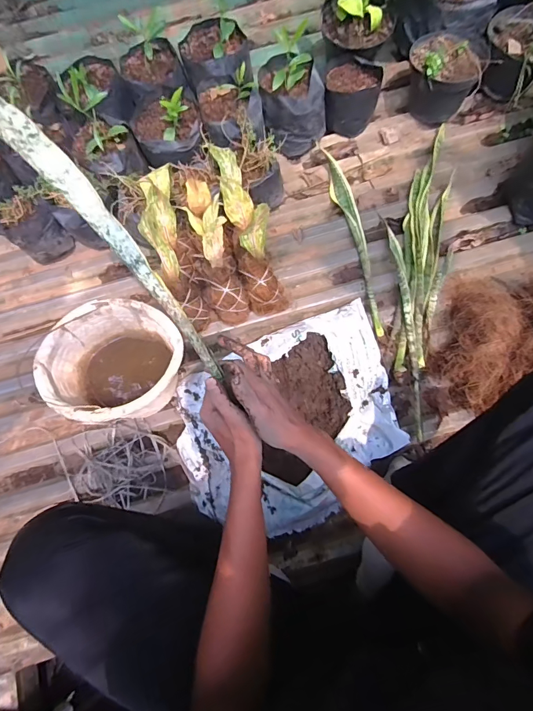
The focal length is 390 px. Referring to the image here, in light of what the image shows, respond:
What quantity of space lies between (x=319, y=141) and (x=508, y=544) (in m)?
0.921

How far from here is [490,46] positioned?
2.911 ft

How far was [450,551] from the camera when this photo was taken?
16.10 inches

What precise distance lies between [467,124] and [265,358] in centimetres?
90.7

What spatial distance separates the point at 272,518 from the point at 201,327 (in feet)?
1.339

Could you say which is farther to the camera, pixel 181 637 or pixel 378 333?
pixel 378 333

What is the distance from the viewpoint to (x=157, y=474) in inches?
31.68

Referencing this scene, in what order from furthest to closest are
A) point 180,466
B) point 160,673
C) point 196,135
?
point 196,135
point 180,466
point 160,673

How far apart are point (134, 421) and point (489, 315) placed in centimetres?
73.1

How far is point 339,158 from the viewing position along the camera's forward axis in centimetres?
100.2

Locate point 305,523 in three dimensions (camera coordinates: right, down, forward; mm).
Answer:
(73, 316, 741)

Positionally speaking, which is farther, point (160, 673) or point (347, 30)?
point (347, 30)

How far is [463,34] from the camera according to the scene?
0.917m

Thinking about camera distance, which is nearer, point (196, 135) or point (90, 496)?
point (90, 496)

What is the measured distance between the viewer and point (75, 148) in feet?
2.943

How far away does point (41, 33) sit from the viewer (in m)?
1.173

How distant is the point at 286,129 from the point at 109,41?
66.3 centimetres

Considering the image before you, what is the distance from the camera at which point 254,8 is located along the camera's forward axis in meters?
1.136

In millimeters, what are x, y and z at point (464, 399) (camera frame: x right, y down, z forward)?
(391, 88, 777)

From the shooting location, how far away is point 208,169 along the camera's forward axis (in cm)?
89.6

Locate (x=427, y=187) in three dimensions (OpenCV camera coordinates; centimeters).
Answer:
(36.9, -38.7, 90.4)

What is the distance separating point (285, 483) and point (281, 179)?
0.696 metres

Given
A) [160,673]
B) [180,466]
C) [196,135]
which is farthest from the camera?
[196,135]
